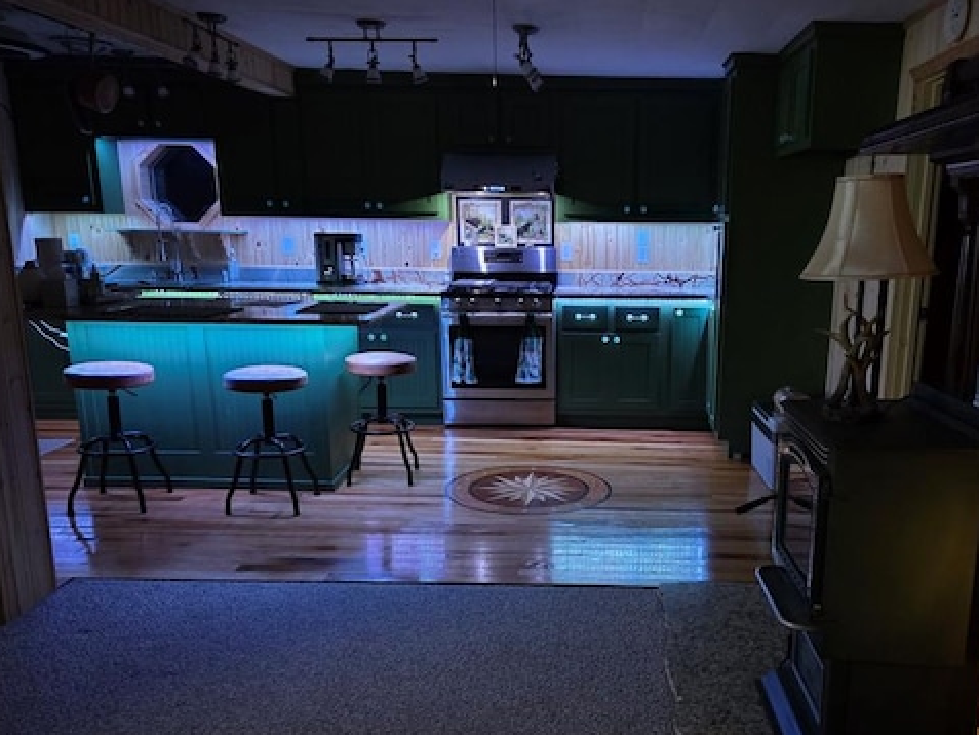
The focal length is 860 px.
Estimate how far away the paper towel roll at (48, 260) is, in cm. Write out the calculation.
Endpoints: (48, 236), (48, 277)
True span ~ 21.4 cm
Apparent span = 277 - 236 = 41 px
Distance = focal length * true span / apparent span = 860 * 21.4 / 41 = 448.9 cm
